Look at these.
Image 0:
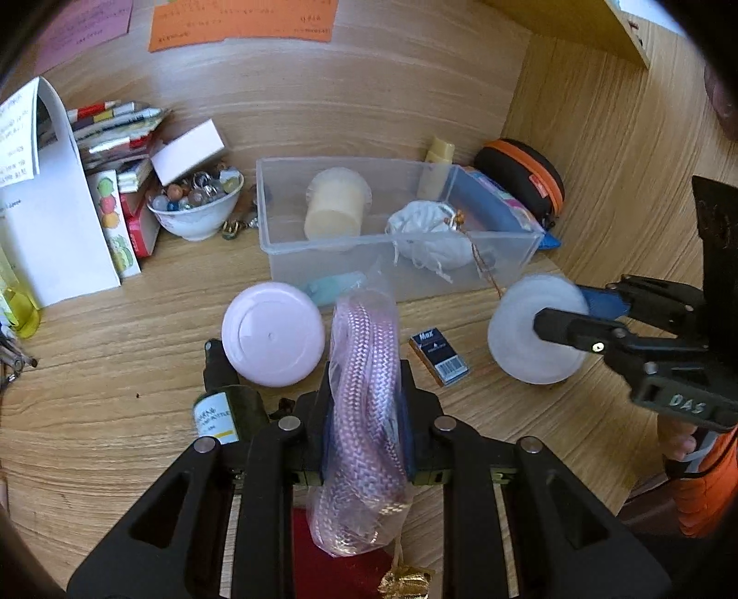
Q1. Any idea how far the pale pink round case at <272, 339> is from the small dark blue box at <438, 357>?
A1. Approximately 12.1cm.

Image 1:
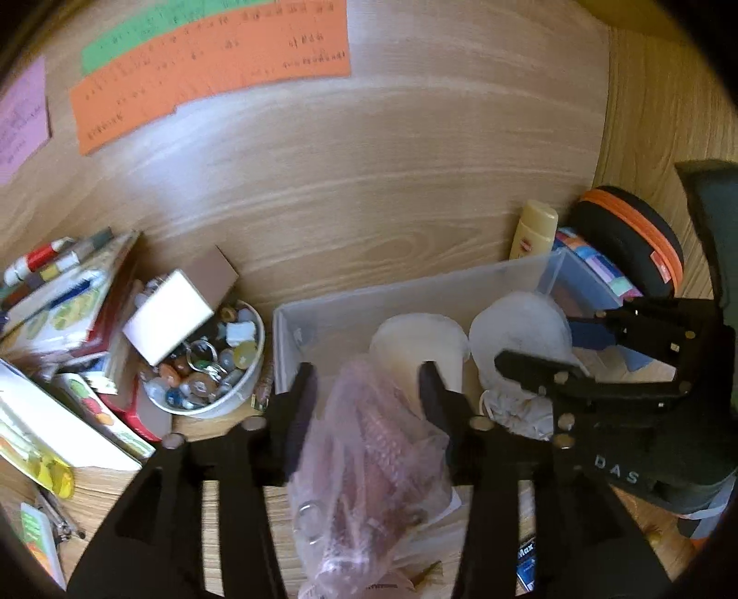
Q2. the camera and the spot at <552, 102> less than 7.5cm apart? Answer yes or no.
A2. no

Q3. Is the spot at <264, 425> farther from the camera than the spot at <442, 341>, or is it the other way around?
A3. The spot at <442, 341> lies farther out.

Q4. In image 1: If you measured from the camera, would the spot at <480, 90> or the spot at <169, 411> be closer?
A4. The closer one is the spot at <169, 411>.

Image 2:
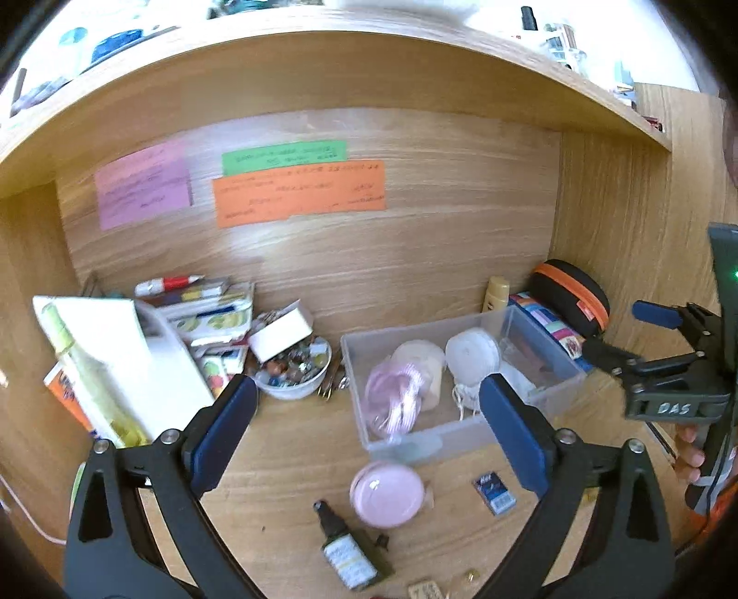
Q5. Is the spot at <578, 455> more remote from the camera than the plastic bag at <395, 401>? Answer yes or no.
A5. no

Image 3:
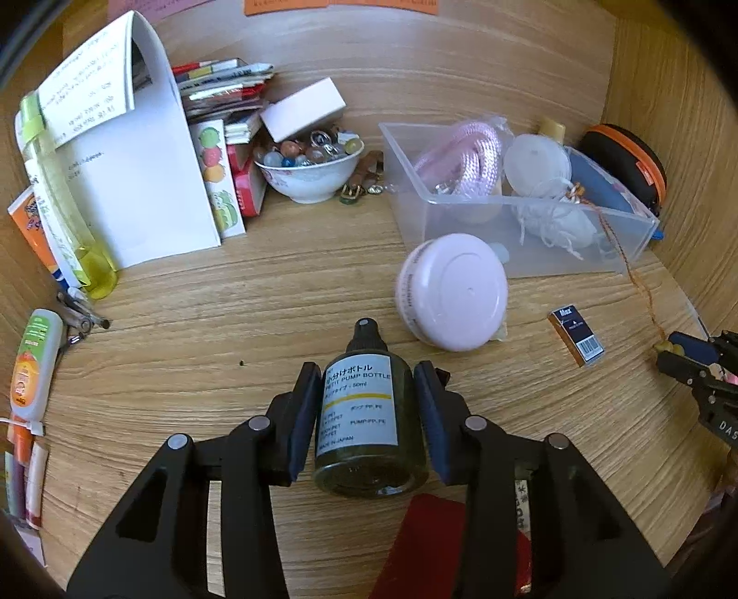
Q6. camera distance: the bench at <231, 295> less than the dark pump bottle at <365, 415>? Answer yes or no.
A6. no

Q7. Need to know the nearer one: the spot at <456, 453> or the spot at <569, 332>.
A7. Pretty sure it's the spot at <456, 453>.

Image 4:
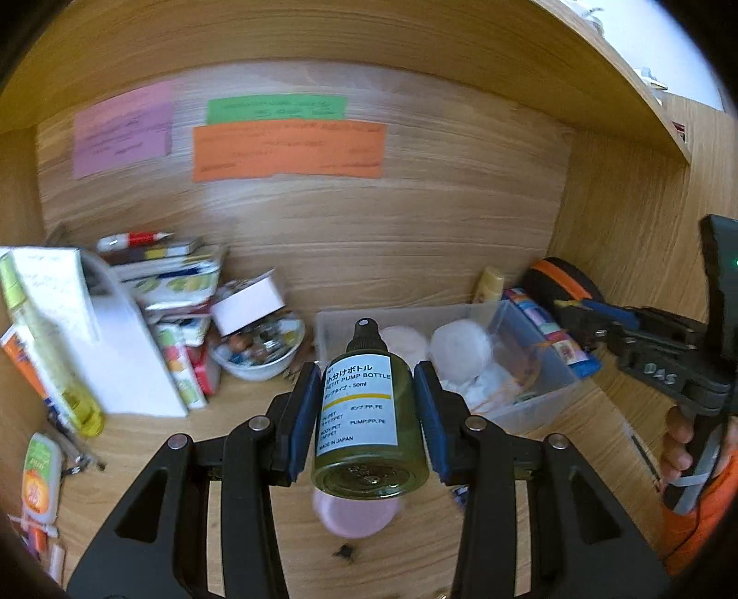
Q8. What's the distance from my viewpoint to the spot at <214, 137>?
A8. Looks like 22.2cm.

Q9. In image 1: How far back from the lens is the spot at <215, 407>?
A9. Approximately 15.3cm.

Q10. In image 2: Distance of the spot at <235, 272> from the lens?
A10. 32.7cm.

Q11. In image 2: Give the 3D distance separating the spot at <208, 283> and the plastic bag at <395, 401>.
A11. I'd say 24.3cm.

